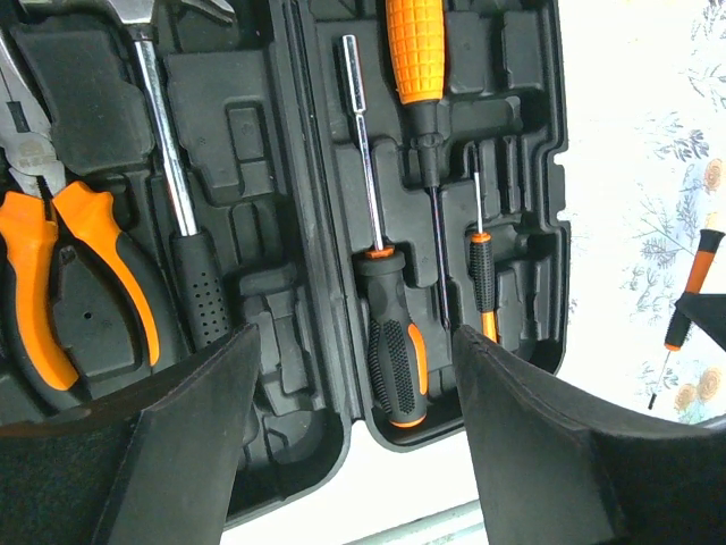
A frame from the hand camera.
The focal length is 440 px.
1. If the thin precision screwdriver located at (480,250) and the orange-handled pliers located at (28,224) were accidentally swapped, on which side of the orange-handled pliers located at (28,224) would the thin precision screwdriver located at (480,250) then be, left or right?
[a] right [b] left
[b]
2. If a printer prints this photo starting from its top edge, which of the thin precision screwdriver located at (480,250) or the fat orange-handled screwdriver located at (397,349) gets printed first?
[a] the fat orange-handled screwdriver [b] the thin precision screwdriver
[b]
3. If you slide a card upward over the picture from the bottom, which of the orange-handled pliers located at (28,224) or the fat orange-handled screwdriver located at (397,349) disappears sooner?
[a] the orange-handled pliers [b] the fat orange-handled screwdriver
[b]
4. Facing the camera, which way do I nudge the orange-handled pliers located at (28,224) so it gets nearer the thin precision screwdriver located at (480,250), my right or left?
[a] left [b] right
[a]
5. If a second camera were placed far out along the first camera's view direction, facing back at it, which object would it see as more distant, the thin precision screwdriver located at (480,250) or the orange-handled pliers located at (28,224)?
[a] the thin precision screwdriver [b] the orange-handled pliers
[b]
